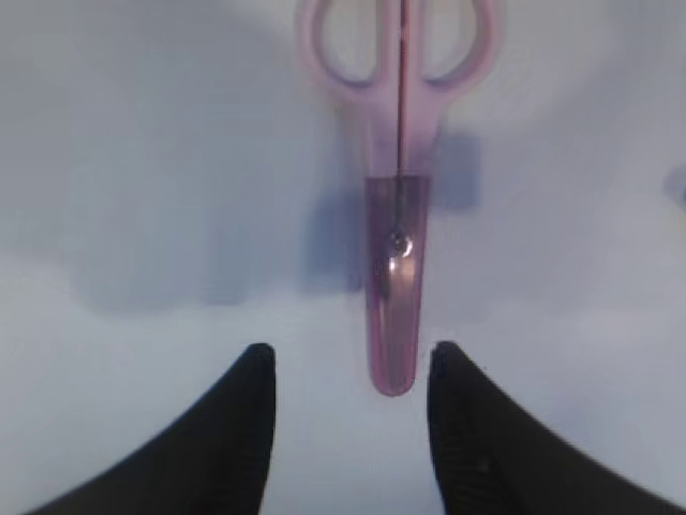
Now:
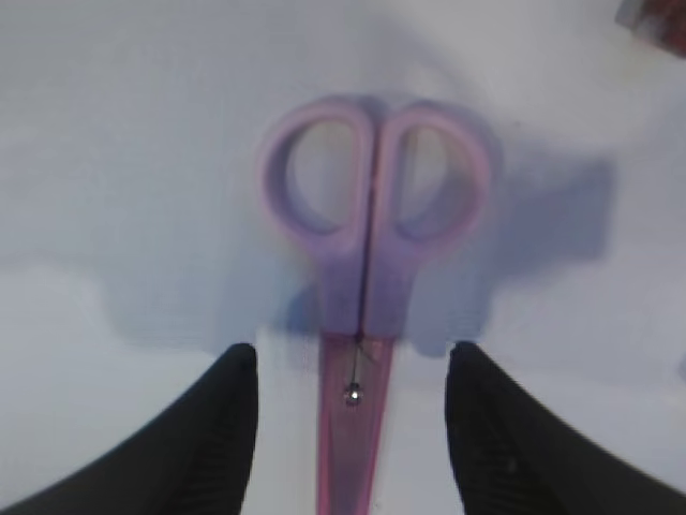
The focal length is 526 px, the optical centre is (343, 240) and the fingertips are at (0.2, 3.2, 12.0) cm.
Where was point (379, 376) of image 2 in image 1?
[419, 218]
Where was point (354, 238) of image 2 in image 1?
[390, 86]
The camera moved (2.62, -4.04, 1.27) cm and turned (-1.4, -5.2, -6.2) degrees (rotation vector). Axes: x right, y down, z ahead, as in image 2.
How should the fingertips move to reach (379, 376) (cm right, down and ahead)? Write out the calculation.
In image 1: (419, 218)
Lens distortion: small
Without the rotation = (419, 218) rotated by (1.4, 5.2, 6.2) degrees = (471, 216)
Disparity in y = 216 - 376 = -160 px
Pixels from centre = 216 - 240 = -24 px
Depth = (focal length × move down - pixels from centre × move ahead) / disparity = (526 × (-4.04) - (-24) × 1.27) / (-160) = (-2125.04 - (-30.48)) / (-160) = -2094.56 / (-160) = 13.1 cm
Right of the camera = (x - centre x) × depth / focal length = (379 - 343) × 13.1 / 526 = 0.9 cm
Down from the camera = (y - centre y) × depth / focal length = (376 - 240) × 13.1 / 526 = 3.4 cm
Offset = (right, down, depth) - fingertips = (0.9, 3.4, 13.1) - (0.2, 3.2, 12.0) = (0.7, 0.2, 1.1) cm
Between the fingers? maybe
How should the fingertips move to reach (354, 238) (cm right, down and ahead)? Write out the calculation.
In image 1: (390, 86)
Lens distortion: small
Without the rotation = (390, 86) rotated by (1.4, 5.2, 6.2) degrees = (457, 78)
Disparity in y = 78 - 238 = -160 px
Pixels from centre = 78 - 240 = -162 px
Depth = (focal length × move down - pixels from centre × move ahead) / disparity = (526 × (-4.04) - (-162) × 1.27) / (-160) = (-2125.04 - (-205.74)) / (-160) = -1919.3 / (-160) = 12.0 cm
Right of the camera = (x - centre x) × depth / focal length = (354 - 343) × 12.0 / 526 = 0.3 cm
Down from the camera = (y - centre y) × depth / focal length = (238 - 240) × 12.0 / 526 = 0.0 cm
Offset = (right, down, depth) - fingertips = (0.3, 0.0, 12.0) - (0.2, 3.2, 12.0) = (0.1, -3.2, 0.0) cm
Between the fingers? no
